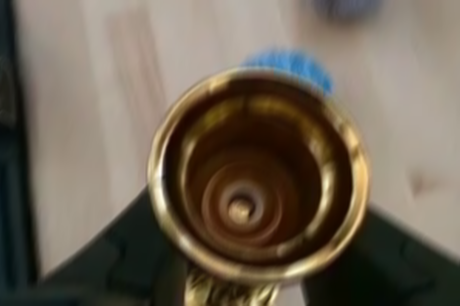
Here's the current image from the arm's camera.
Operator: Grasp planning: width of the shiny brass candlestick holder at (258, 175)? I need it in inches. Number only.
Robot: 1.3
